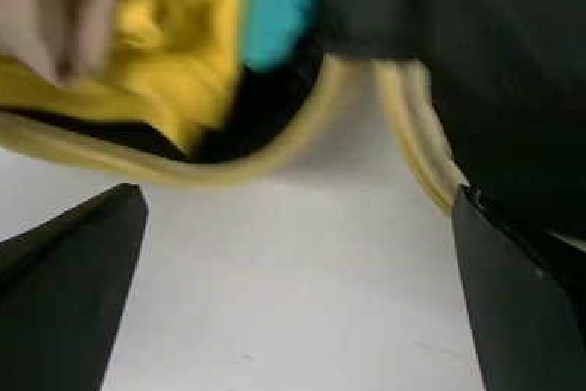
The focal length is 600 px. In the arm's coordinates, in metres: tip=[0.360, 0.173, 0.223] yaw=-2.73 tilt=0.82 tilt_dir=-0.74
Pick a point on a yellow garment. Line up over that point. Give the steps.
Yellow garment: at (172, 76)
Spot straight below the gripper: (404, 138)
Error right in the image ≈ -0.122 m
Error up in the image ≈ 0.020 m
Image right, in the arm's axes = (cos(yaw), sin(yaw)) = (cos(-2.73), sin(-2.73)) = (-0.916, -0.400)
Image up, in the arm's axes = (-sin(yaw), cos(yaw)) = (0.400, -0.916)
Move = error right * image right + error up * image up = -0.122 * (-0.916, -0.400) + 0.020 * (0.400, -0.916) = (0.120, 0.030) m
New position = tip + move = (0.360, 0.173) + (0.120, 0.030) = (0.480, 0.203) m
Distance to move = sqrt(0.120^2 + 0.030^2) = 0.124 m
Lined up to begin with (within 0.02 m)? 0.124 >= 0.02, so no
